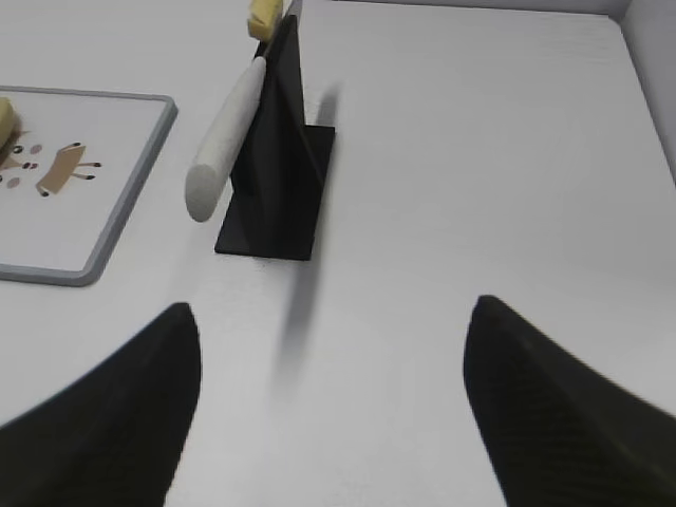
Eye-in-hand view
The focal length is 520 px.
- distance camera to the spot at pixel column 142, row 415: 88 mm
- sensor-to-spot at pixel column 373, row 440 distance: 331 mm
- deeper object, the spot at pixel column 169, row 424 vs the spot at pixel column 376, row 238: the spot at pixel column 376, row 238
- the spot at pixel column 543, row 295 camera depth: 392 mm
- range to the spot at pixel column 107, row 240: 420 mm
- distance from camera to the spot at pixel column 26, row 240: 421 mm
